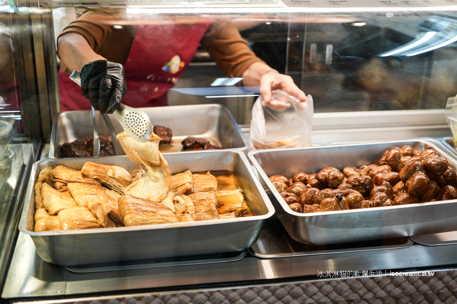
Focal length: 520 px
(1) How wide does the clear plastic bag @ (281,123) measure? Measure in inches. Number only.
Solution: 4.8
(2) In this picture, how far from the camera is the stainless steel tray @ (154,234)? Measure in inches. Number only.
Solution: 28.3
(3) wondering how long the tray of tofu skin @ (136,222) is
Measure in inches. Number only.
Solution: 14.6
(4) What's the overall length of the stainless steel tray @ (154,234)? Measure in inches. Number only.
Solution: 14.0
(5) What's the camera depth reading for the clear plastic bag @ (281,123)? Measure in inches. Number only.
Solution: 43.4
